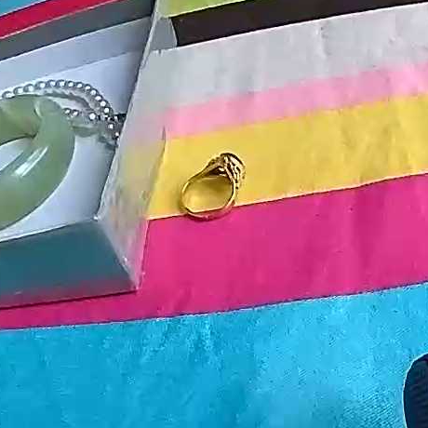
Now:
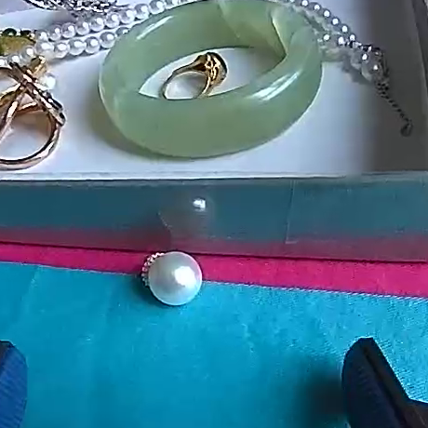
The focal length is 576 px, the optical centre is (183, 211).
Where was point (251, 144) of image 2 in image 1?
[17, 218]
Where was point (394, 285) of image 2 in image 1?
[102, 314]
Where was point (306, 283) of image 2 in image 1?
[38, 323]
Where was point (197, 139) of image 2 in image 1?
out of view
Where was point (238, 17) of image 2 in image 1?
[16, 112]
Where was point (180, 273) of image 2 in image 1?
out of view
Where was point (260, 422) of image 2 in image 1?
out of view
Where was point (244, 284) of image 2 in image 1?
out of view
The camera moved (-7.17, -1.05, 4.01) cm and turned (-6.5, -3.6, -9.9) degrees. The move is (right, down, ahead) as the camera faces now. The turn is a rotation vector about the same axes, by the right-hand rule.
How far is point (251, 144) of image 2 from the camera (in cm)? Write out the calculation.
In image 1: (17, 218)
Lens distortion: too large to triangulate
Estimated depth: about 17.8 cm
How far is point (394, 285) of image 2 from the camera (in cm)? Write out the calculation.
In image 1: (102, 314)
Lens distortion: too large to triangulate
Estimated depth: about 14.0 cm
